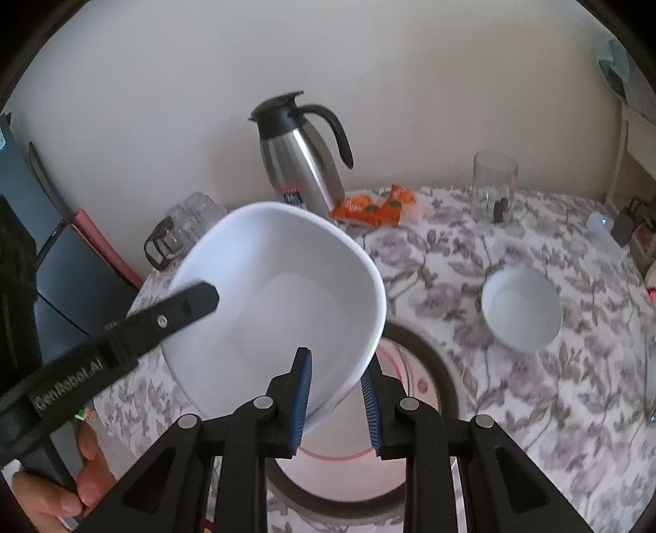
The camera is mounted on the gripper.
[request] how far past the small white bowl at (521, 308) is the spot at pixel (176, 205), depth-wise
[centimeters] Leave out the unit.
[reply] 42.2
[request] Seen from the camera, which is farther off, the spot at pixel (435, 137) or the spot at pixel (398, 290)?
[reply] spot at pixel (435, 137)
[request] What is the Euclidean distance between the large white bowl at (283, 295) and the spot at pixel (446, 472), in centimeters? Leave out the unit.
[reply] 13.8
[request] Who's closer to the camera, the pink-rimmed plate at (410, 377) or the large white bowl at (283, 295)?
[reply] large white bowl
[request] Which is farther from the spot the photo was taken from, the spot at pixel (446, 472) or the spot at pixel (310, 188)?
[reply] spot at pixel (310, 188)
